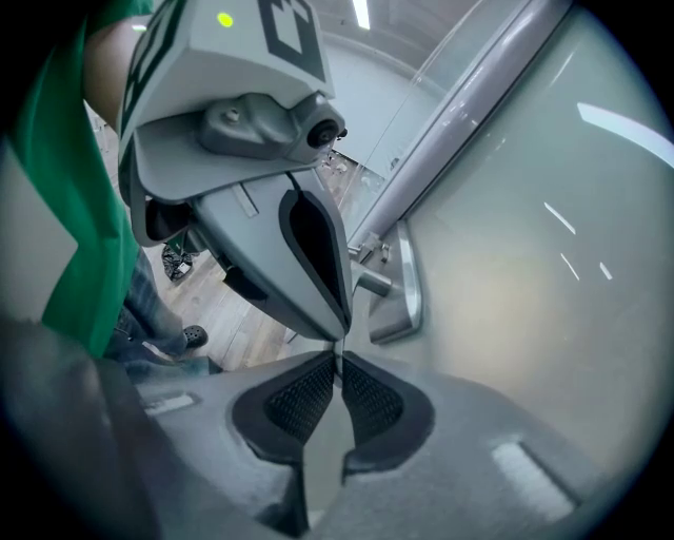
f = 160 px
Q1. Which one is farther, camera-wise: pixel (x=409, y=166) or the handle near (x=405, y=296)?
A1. Pixel (x=409, y=166)

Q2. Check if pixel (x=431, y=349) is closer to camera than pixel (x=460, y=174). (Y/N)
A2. Y

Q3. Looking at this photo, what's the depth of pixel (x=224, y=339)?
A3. 847 mm

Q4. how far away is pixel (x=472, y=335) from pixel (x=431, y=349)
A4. 36 mm

